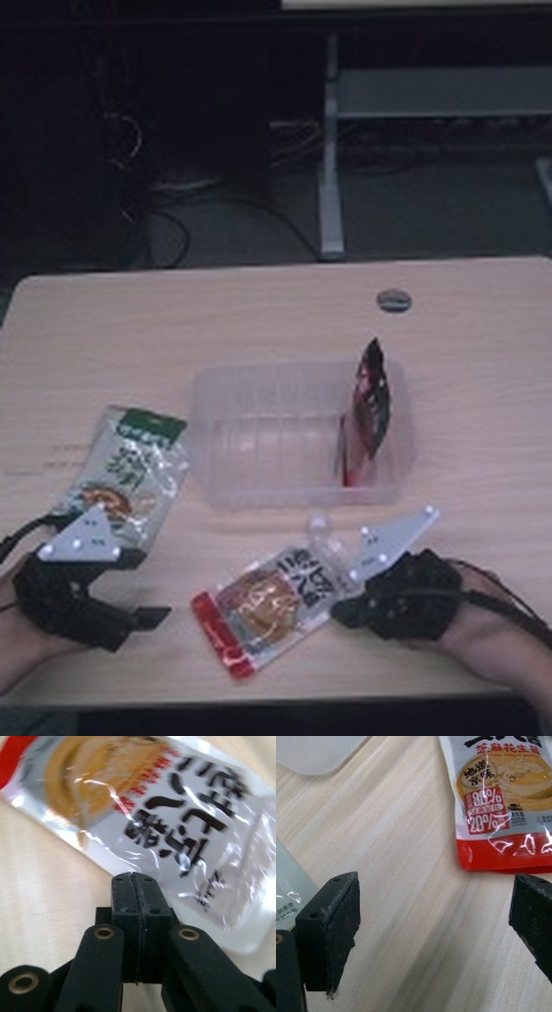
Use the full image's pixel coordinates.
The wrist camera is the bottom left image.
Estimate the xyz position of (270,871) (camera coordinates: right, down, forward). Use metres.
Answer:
(0.060, -0.001, 0.123)

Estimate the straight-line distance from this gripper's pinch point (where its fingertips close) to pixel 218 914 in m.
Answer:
0.041

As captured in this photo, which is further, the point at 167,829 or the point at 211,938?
the point at 167,829

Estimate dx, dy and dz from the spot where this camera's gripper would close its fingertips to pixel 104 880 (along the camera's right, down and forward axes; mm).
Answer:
(-11, -6, 6)

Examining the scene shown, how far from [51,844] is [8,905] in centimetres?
3.7

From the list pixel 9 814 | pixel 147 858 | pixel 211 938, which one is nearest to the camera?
pixel 211 938

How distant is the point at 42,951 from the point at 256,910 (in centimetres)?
9.6

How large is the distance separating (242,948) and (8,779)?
14.2 centimetres

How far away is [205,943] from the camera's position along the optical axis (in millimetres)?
70

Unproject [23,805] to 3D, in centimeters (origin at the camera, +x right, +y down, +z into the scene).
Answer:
(-6.0, -3.6, 12.4)

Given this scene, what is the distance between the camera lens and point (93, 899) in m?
0.115

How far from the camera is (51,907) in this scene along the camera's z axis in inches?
4.45

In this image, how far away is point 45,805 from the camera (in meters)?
0.118

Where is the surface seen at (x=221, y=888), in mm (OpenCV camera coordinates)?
(37, 6, 117)

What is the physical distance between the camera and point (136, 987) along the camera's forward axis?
89 mm

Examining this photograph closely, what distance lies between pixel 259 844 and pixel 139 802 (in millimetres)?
60

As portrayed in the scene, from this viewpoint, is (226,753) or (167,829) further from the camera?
(226,753)

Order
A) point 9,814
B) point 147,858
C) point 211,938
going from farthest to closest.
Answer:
point 9,814
point 147,858
point 211,938

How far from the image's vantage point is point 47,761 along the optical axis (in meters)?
0.122

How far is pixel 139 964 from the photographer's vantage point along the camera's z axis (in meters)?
0.079

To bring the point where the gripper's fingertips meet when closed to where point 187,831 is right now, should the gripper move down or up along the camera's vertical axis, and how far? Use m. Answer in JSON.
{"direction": "up", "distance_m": 0.027}

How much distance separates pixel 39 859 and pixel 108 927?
0.222 feet

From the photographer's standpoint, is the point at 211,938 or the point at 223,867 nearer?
the point at 211,938

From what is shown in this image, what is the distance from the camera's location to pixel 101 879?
0.119 metres

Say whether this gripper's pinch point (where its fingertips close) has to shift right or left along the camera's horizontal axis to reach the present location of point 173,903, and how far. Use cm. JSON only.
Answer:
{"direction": "right", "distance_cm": 2.1}

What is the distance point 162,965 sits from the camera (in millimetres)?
79

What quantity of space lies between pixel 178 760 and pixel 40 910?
0.098 m
